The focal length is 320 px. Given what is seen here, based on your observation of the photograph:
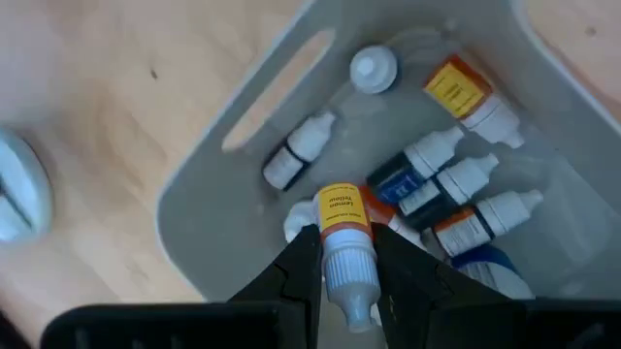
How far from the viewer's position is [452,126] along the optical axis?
0.142 metres

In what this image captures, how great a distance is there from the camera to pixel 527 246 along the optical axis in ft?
0.476

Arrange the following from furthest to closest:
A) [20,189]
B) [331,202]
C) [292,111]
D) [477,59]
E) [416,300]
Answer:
[20,189] > [292,111] > [477,59] > [331,202] > [416,300]

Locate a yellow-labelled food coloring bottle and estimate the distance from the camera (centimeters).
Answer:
(345, 241), 8.6 centimeters

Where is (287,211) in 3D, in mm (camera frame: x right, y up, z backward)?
(-14, -19, -174)

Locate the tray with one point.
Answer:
[233,126]

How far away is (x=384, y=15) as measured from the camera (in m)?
0.142

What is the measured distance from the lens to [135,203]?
0.222 m

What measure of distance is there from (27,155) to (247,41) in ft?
0.683

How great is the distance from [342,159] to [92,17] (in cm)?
18.2

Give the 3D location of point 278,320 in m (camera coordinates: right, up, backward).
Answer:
(-0.004, -0.016, -0.036)

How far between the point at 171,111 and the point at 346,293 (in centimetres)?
16.6

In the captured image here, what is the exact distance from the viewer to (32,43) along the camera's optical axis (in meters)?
0.216

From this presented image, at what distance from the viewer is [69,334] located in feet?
0.119

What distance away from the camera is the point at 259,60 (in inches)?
6.55

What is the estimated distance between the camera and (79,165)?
231 mm

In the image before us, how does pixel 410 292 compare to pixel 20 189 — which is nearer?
pixel 410 292

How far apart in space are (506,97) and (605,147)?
44mm

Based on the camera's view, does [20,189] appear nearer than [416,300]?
No
